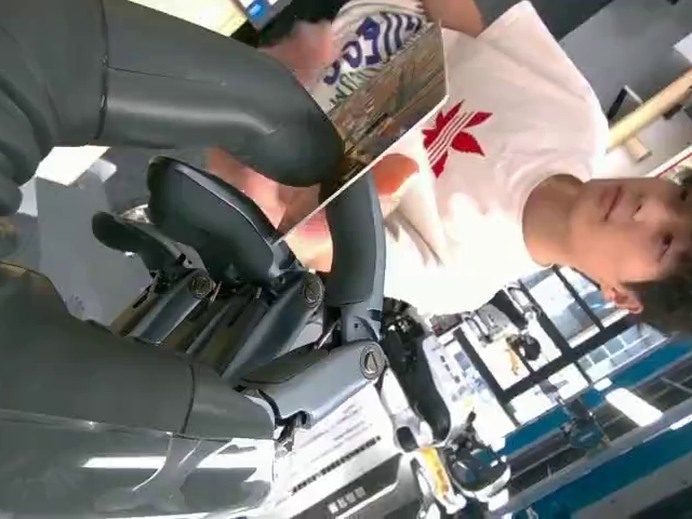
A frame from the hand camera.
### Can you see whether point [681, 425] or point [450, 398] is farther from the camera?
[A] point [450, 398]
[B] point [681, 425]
[B]

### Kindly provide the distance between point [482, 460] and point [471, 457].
0.04 m

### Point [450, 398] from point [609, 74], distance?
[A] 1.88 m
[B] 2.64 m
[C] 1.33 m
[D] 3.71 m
[A]

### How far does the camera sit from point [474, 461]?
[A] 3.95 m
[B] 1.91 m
[B]

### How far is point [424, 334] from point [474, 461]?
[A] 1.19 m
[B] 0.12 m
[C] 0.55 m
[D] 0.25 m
[C]

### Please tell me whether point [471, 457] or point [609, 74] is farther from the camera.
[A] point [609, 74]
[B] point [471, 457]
[A]

